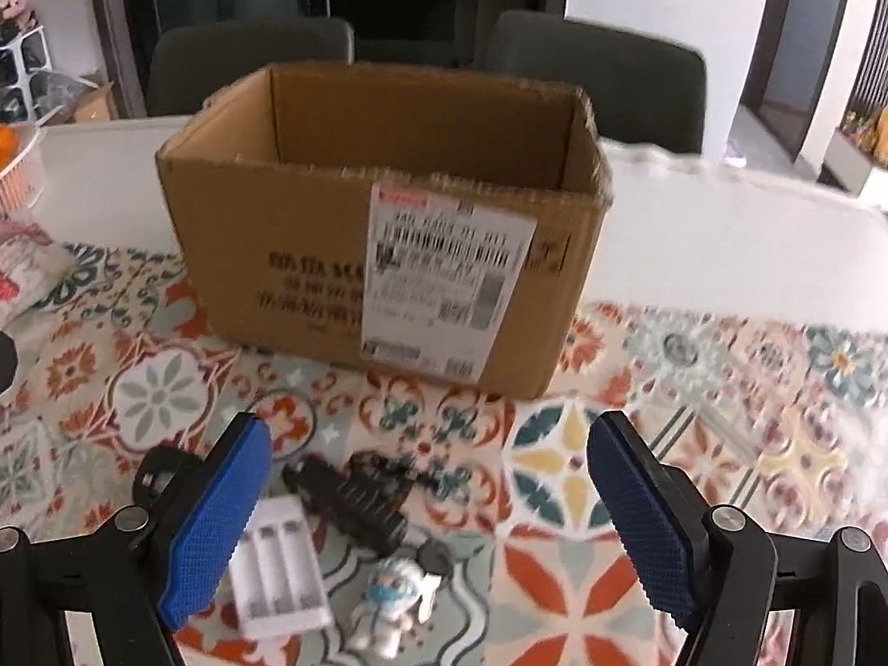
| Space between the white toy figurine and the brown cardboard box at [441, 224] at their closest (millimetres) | 115 |
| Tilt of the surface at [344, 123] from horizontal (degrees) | 87 |
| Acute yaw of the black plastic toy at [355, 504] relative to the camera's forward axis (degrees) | 63 |
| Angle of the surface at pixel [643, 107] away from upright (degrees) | 25 |
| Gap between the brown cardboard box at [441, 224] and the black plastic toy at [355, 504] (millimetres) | 74 |
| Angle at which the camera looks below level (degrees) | 49 |
